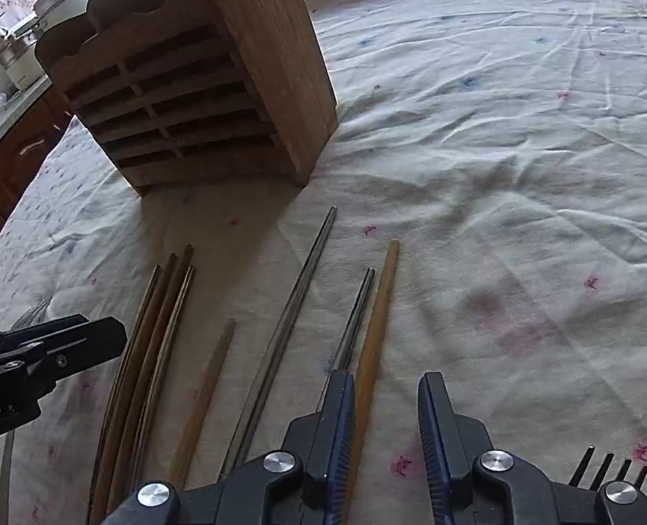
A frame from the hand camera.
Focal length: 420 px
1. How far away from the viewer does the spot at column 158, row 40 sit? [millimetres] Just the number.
161
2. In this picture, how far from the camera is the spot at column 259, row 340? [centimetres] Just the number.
16.3
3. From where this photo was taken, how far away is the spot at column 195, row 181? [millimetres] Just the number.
256
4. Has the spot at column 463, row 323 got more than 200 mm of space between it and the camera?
No.
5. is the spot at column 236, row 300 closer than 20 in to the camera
Yes.
